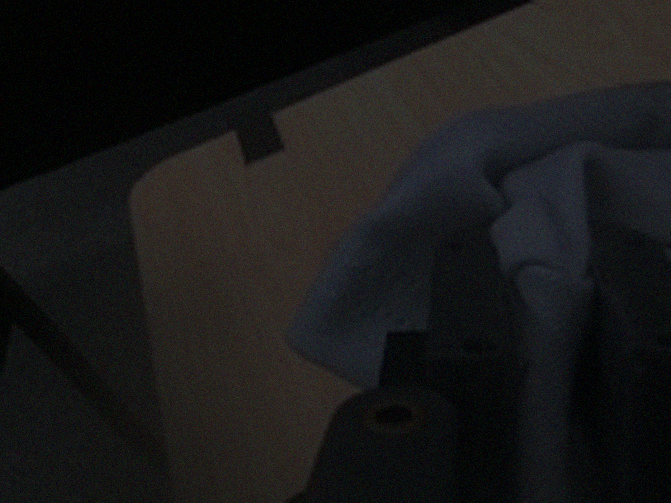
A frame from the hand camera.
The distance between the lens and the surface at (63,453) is 126 centimetres.
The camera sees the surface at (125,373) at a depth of 133 centimetres.
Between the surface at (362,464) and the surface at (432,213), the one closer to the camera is the surface at (362,464).
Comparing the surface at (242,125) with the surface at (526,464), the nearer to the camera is the surface at (526,464).
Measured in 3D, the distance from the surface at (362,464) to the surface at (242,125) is 39 centimetres.
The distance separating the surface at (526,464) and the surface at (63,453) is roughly 127 centimetres.
